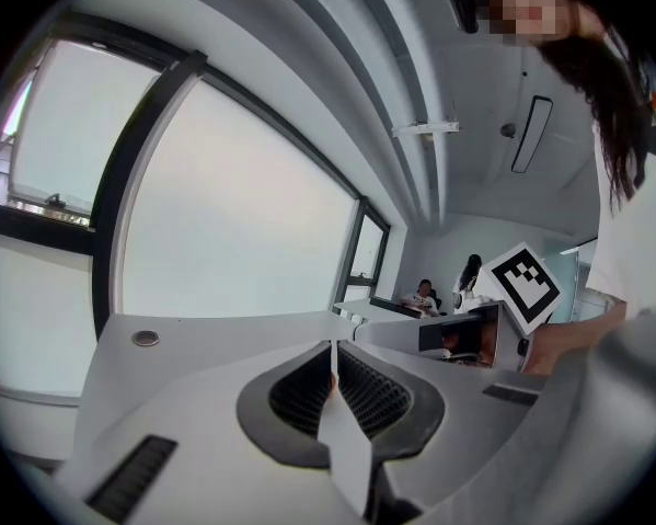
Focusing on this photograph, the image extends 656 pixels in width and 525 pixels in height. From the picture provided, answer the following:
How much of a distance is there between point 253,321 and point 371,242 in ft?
5.867

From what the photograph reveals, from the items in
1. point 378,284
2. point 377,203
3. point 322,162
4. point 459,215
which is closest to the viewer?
point 322,162

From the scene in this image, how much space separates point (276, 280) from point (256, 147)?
835 millimetres

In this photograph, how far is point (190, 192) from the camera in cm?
60.4

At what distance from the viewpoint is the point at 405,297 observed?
230.5 centimetres

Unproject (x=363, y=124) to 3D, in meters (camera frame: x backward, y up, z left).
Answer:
(-0.914, 0.946, -0.231)

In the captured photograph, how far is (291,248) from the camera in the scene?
115.0 centimetres

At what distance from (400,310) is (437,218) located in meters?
1.775

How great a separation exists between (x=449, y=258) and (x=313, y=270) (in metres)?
2.589

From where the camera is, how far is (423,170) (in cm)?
117.7

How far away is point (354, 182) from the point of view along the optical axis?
1400 mm

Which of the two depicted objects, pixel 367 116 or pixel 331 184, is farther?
pixel 331 184

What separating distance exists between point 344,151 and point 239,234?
85.8cm

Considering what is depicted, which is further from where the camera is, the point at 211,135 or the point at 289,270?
the point at 289,270

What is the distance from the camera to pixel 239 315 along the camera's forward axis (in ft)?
3.039

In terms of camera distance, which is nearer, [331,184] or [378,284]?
[331,184]

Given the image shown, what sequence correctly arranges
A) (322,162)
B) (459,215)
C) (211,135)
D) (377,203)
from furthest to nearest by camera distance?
(459,215), (377,203), (322,162), (211,135)

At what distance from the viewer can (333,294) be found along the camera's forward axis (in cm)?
161.4

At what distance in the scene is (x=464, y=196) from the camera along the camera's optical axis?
2505 millimetres

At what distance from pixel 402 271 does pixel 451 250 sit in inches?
45.61

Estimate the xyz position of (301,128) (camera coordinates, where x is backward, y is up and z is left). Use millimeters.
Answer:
(-852, 829, 172)

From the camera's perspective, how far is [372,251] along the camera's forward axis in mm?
2151

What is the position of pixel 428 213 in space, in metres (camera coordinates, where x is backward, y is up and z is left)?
(-1.934, 0.658, -1.341)
